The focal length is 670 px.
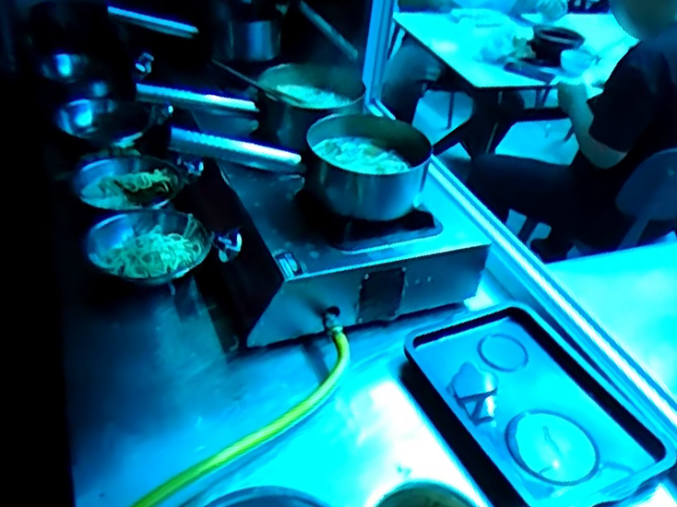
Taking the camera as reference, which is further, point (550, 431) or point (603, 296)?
point (603, 296)

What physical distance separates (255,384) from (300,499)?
0.262 m

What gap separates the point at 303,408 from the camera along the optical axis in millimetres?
802

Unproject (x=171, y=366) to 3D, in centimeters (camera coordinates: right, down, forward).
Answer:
(-22.3, 15.0, 88.9)

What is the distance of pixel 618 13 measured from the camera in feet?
5.878

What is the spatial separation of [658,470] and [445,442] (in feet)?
0.868

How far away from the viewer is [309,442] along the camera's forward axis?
806mm

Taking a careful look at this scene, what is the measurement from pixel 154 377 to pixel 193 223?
31.1 centimetres

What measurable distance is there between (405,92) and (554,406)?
1851 mm

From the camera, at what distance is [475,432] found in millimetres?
840

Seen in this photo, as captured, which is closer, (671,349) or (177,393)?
(177,393)

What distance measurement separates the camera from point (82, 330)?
0.958 metres

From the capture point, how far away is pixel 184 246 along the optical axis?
1043mm

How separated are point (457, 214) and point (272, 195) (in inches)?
10.90

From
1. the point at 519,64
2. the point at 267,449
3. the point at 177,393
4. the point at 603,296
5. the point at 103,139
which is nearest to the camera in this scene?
the point at 267,449

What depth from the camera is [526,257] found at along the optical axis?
1.017 m

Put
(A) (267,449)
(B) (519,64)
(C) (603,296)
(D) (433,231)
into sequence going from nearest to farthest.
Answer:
(A) (267,449), (D) (433,231), (C) (603,296), (B) (519,64)

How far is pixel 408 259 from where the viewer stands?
0.929 metres

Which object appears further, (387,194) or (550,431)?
(387,194)

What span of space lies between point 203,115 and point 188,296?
298 mm

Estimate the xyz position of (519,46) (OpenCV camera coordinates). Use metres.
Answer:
(0.558, -0.638, 2.057)

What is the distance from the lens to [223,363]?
90.0 centimetres

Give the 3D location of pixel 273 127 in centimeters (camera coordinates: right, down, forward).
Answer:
(-10.9, -21.1, 111.7)
